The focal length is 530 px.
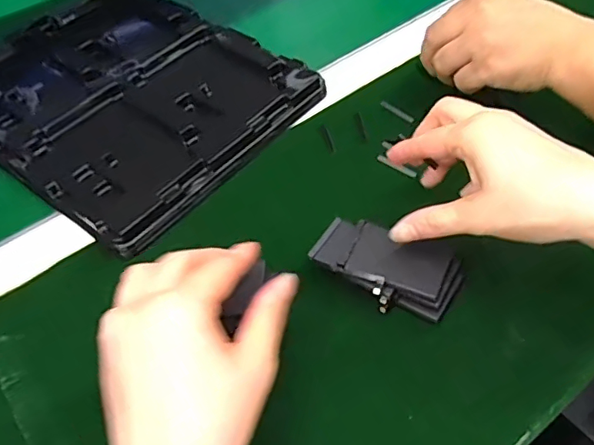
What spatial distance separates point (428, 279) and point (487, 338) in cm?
5.3

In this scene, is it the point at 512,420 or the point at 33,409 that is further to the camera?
the point at 33,409

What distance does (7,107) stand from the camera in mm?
497

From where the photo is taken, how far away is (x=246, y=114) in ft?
1.484

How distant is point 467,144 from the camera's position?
28.4cm

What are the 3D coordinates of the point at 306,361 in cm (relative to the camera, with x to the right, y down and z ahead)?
(0.7, 8.4, 31.9)

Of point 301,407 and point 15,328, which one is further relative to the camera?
point 15,328

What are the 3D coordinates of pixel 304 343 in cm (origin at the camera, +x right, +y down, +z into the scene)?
(0.6, 7.5, 32.7)

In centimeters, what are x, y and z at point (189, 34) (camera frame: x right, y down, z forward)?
(-9.3, -16.9, 53.0)

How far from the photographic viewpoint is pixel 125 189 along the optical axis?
1.370 ft

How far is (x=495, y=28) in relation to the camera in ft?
1.252

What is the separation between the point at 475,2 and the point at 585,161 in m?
0.178

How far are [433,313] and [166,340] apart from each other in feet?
0.538

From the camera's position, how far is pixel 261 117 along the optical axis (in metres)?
0.445

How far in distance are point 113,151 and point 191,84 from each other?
0.296 feet

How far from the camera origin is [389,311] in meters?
0.337

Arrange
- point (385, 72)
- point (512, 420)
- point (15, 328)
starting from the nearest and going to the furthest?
point (512, 420) < point (15, 328) < point (385, 72)

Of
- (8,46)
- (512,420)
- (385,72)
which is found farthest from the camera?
(8,46)

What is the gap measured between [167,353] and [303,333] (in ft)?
0.343

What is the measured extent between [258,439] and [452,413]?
4.38 inches

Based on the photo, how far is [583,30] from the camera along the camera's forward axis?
0.368 meters

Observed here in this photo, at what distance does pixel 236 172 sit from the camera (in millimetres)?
425

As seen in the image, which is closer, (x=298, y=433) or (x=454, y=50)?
(x=298, y=433)
